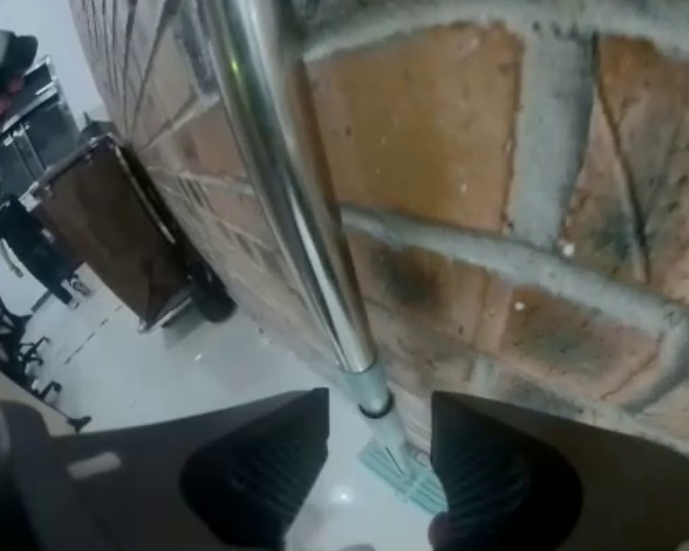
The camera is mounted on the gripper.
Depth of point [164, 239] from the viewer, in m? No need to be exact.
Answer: 1.25 m
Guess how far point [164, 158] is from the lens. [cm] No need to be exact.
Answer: 37 cm
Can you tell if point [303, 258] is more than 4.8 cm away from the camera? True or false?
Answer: true
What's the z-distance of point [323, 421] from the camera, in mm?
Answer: 97 mm
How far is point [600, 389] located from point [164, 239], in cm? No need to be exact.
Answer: 163 cm
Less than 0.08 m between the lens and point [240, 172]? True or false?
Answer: false
